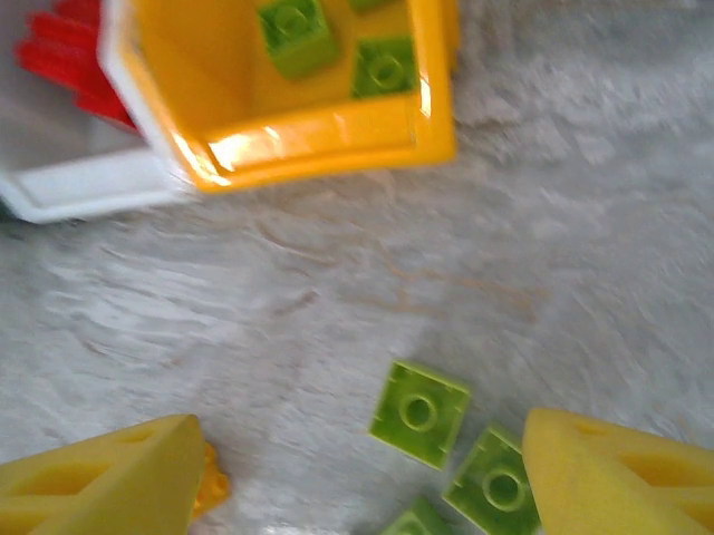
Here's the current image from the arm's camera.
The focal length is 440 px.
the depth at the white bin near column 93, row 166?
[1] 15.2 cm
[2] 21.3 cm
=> [2] 21.3 cm
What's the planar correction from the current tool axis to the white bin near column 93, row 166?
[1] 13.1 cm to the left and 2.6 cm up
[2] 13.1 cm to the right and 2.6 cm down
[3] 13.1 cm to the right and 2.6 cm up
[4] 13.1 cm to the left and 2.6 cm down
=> [1] 13.1 cm to the left and 2.6 cm up
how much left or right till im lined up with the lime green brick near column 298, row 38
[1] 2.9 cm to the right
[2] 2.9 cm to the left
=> [2] 2.9 cm to the left
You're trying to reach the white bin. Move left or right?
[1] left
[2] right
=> [1] left
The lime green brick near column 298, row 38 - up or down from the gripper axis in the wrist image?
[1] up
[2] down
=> [1] up
